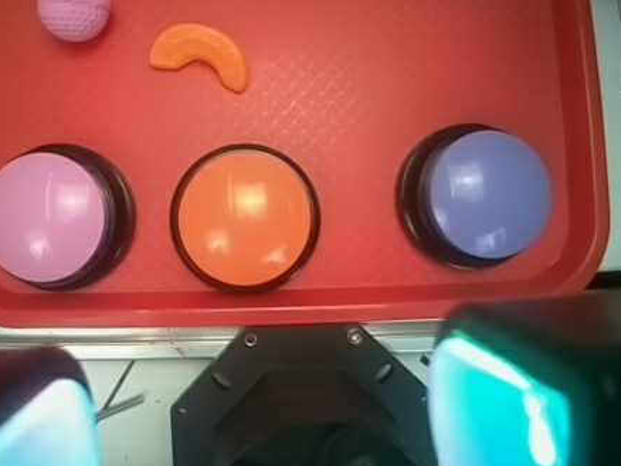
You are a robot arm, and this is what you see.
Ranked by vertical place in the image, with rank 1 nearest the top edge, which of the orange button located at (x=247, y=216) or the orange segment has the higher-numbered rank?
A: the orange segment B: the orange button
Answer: B
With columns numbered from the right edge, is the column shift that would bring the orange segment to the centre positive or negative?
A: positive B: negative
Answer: B
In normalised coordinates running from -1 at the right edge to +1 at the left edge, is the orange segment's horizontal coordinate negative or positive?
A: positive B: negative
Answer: A
